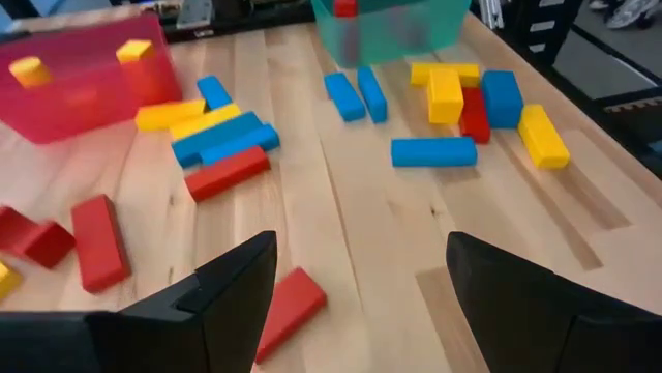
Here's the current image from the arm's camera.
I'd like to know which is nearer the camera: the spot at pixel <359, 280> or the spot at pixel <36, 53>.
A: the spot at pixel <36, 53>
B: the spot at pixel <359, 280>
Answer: B
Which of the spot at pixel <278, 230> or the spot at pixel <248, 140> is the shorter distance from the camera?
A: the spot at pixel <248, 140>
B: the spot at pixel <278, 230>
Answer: B
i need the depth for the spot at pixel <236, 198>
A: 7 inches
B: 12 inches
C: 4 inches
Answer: B
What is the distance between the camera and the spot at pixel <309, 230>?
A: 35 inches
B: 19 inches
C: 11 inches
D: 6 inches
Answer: C
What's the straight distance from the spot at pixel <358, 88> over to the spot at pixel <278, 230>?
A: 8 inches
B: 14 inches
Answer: A
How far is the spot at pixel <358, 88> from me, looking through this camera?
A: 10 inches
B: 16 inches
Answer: B
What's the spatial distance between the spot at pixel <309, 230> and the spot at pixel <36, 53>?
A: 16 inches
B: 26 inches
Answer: A
